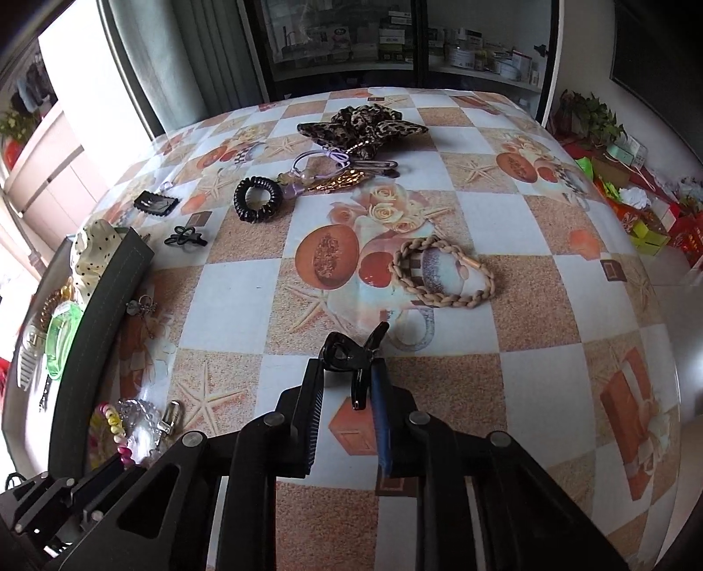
point <244, 337> z-depth ... 147 mm.
estimated 3D distance, point <244, 337> to point <143, 384> ... 85 mm.
proximity winner point <498, 219> vs point <208, 158> ... Point <498, 219>.
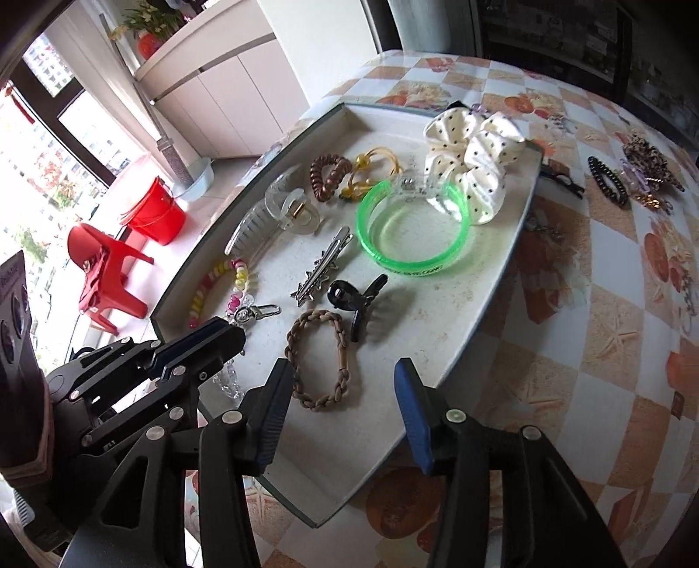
point <392, 243> z-depth ... 180 mm.
estimated 3D distance, point <392, 243> to point <173, 192> ... 1693 mm.
proximity winner point <173, 192> vs point <550, 191> ... Point <550, 191>.
